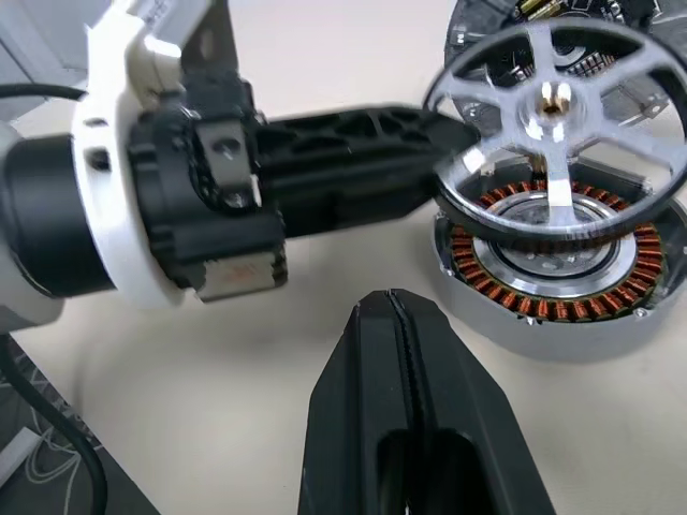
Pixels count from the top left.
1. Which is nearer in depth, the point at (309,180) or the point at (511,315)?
The point at (309,180) is nearer.
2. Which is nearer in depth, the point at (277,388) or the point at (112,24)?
The point at (112,24) is nearer.
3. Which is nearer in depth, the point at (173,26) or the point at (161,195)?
The point at (161,195) is nearer.
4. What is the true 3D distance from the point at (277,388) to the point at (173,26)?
They're about 13.6 cm apart.
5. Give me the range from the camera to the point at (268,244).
The point at (268,244) sits about 11.1 cm away.
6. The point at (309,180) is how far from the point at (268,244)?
Best guess: 2.1 cm.
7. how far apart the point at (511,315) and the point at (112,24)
Best guess: 15.4 cm.
